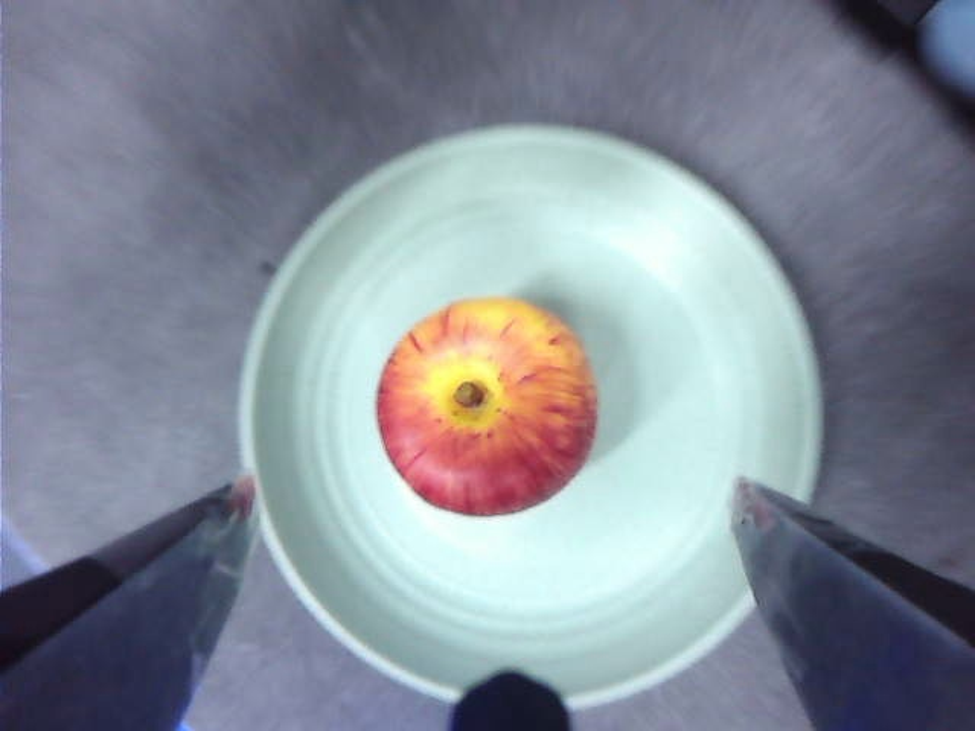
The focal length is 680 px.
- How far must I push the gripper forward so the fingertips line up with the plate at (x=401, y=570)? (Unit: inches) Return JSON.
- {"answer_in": 3.9}
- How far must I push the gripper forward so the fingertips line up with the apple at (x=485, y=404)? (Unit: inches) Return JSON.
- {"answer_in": 2.4}
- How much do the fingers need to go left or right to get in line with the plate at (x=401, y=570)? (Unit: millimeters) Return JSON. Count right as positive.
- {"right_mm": -37}
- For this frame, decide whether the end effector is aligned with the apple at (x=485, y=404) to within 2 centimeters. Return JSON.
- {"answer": true}
